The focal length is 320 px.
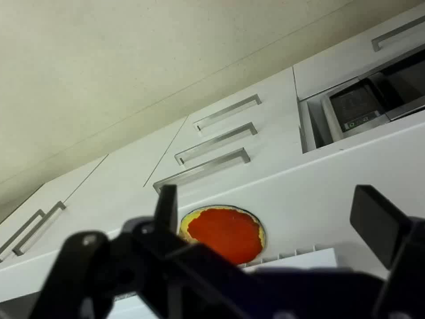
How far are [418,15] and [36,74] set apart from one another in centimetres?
159.8

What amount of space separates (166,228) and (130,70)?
147.8 centimetres

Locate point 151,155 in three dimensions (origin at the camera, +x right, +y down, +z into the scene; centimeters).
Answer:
(-21.9, -1.3, 115.8)

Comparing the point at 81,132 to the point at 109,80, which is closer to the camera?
the point at 109,80

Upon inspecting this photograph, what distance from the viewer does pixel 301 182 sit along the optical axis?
568 mm

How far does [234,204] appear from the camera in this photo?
614mm

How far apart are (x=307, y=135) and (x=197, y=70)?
0.812 meters

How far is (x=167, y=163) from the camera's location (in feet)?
3.273

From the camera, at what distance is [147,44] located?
1.410 meters

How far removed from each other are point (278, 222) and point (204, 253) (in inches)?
21.42

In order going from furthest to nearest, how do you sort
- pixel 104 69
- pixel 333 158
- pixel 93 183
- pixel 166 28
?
1. pixel 104 69
2. pixel 166 28
3. pixel 93 183
4. pixel 333 158

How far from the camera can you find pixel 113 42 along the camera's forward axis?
1429 mm

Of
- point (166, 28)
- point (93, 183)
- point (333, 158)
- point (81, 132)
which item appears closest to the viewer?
point (333, 158)

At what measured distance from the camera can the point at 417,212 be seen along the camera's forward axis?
55.1cm

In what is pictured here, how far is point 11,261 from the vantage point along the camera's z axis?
0.877m

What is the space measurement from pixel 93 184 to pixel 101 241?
3.930 feet

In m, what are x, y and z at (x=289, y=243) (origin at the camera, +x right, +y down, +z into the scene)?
(0.149, 0.164, 0.635)

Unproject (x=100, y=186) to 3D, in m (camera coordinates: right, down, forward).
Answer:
(-0.400, 0.096, 1.149)

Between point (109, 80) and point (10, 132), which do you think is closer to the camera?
point (109, 80)

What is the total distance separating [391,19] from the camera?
1156 millimetres

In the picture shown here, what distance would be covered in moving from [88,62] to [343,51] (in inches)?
42.90

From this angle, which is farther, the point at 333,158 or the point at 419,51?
the point at 419,51

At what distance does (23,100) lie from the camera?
5.452ft
